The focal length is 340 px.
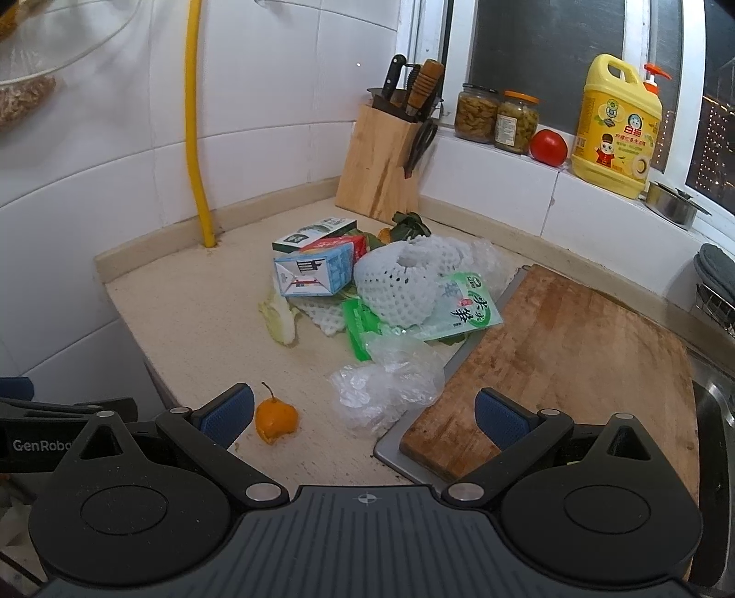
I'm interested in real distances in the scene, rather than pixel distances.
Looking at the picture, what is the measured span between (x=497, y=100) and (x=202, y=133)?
0.516m

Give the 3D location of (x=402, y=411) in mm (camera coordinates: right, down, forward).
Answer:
(26, 75, 251)

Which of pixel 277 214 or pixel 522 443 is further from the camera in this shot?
pixel 277 214

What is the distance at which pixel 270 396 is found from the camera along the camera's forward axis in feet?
0.926

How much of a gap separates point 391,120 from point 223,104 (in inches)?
10.88

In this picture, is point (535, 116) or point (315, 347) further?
point (535, 116)

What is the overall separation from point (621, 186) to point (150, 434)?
630mm

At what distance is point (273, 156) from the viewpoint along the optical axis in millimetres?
565

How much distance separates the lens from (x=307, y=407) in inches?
10.91

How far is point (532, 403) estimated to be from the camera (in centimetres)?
26.8

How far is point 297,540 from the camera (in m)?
0.044

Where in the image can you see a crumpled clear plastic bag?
(386, 390)

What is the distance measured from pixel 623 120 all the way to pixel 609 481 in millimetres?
565

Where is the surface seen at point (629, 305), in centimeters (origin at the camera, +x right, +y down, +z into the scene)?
(44.3, -1.1, 45.8)

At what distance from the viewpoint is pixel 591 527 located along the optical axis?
40 mm

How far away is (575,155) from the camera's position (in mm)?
452

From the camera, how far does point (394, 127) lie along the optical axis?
51.1cm

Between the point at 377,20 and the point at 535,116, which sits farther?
the point at 377,20
